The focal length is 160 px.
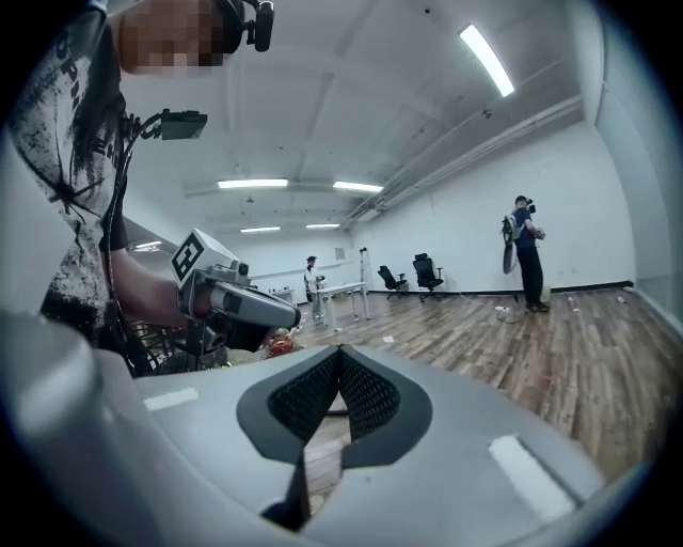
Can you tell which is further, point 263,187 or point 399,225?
point 399,225

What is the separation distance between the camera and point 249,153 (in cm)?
255.0

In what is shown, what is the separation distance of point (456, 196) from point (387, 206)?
1.996 m

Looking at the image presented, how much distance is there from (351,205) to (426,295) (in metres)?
3.773

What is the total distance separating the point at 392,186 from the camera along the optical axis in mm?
4037

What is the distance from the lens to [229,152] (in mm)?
2351

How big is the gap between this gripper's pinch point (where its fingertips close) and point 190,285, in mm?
183

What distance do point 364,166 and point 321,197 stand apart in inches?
61.38

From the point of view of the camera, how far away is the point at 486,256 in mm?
2588

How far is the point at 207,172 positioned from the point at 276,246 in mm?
3323

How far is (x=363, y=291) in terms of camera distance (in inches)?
123.00

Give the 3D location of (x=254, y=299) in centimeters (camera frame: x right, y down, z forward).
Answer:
(-9.8, 3.4, 16.9)

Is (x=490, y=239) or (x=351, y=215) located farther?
(x=351, y=215)

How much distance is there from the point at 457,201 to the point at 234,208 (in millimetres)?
5686

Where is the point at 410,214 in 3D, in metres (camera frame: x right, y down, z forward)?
(1.919, -1.526, 4.191)

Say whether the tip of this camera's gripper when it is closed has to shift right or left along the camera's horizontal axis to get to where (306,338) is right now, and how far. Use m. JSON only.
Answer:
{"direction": "left", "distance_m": 0.585}

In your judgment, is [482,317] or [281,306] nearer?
[281,306]

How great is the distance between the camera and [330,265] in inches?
247.57

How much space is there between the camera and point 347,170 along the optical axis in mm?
3751

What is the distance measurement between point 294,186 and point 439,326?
430.4 centimetres

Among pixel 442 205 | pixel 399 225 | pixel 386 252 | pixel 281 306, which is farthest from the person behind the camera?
pixel 386 252

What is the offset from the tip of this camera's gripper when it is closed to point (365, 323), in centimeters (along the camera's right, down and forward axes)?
(46.3, 96.1, 283.8)

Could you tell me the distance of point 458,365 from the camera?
112.0cm

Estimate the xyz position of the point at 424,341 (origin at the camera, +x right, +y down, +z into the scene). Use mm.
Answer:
(1003, 874, 1747)

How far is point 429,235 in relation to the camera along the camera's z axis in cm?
375.1

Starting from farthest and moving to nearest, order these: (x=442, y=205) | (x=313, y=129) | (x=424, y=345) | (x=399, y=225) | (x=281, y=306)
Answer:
(x=399, y=225)
(x=442, y=205)
(x=313, y=129)
(x=424, y=345)
(x=281, y=306)

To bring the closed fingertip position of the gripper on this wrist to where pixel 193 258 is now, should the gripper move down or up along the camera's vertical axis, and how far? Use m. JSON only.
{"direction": "up", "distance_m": 0.067}
